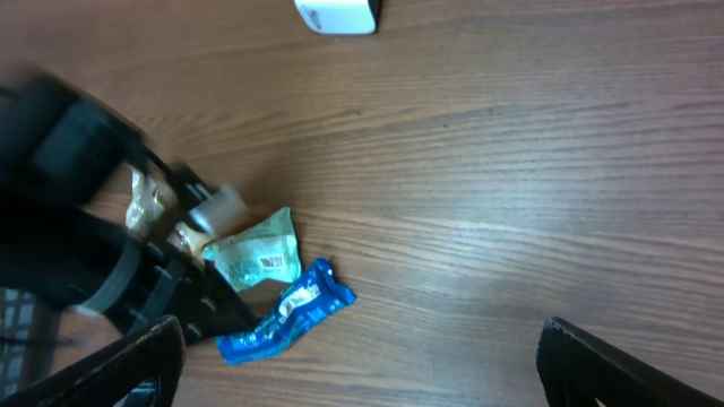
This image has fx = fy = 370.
the point at column 628, row 183 camera depth: 0.319 m
farther from viewpoint the point at column 36, row 250 vs the point at column 645, row 253: The point at column 645, row 253
the point at column 98, row 28 distance from viewpoint: 0.625 m
farthest of the point at column 509, row 275 and the point at column 320, row 386: The point at column 320, row 386
the point at column 631, row 72 distance to camera: 0.329 m
3D dist the point at column 631, row 72 to the point at column 645, row 253: 0.162 m
